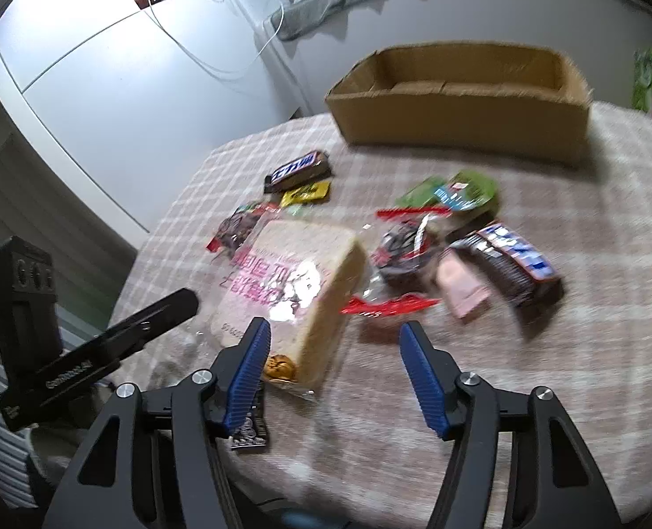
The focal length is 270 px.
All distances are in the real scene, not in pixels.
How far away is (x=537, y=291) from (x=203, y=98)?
2.153 feet

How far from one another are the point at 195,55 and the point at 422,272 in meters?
0.66

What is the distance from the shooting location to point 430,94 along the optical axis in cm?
17.4

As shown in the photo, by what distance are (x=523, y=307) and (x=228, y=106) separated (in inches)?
26.76

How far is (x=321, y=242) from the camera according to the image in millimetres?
172

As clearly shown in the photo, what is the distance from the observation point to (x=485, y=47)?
0.21 m

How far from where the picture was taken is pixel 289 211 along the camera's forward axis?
0.25 m

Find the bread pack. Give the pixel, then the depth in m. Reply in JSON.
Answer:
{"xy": [296, 281], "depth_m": 0.161}

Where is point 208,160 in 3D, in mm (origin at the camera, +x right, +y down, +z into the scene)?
(-227, -198, 465)

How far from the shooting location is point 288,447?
139 mm

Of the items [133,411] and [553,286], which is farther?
[553,286]

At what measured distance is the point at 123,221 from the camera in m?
0.37

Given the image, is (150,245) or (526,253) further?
(150,245)

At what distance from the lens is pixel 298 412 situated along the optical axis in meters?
0.15

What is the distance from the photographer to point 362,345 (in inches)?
6.28

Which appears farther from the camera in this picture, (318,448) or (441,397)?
(318,448)

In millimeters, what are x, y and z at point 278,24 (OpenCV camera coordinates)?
(-136, -654, 524)

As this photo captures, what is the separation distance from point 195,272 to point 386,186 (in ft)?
0.71
